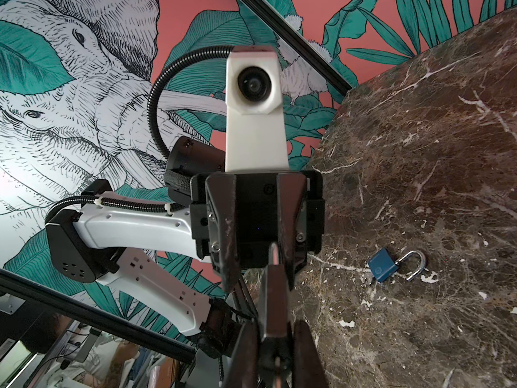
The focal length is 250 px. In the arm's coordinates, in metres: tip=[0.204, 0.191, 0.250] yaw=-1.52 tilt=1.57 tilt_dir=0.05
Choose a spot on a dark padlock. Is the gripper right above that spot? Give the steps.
Dark padlock: pixel (272, 300)
Where the gripper would land: below the picture
Gap right in the picture ≈ 0.014 m
Gap up in the picture ≈ 0.000 m
Picture right, in the arm's axes = (cos(yaw), sin(yaw)) = (cos(-1.52), sin(-1.52)) = (0.051, -0.999)
Picture up, in the arm's axes = (-sin(yaw), cos(yaw)) = (0.999, 0.051)
Move = gap right × picture right + gap up × picture up = 0.014 × (0.051, -0.999) + 0.000 × (0.999, 0.051) = (0.001, -0.014) m
Target = tip + move = (0.204, 0.191) + (0.001, -0.014) = (0.205, 0.177) m
Length of the move = √(0.001² + (-0.014)²) = 0.014 m
Lined up (within 0.02 m)? 0.014 < 0.02, so yes
